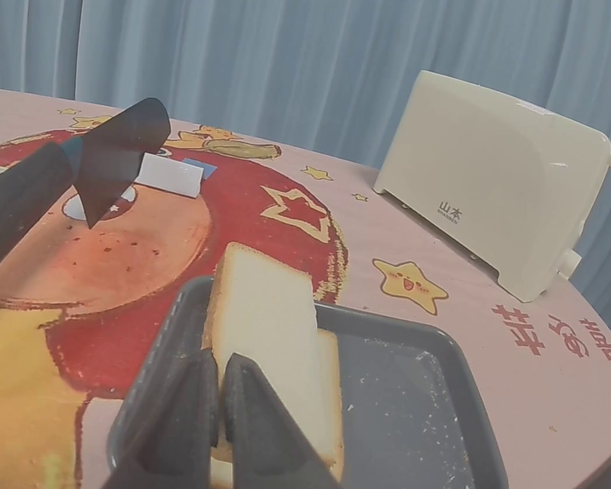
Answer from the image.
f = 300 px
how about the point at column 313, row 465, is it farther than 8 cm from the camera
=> no
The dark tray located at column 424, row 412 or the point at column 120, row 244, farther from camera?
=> point at column 120, row 244
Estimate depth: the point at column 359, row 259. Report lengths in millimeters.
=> 244
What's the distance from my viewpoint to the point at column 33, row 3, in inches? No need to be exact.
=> 22
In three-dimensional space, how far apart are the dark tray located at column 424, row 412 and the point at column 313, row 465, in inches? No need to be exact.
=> 4
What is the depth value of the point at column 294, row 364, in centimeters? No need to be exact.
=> 10
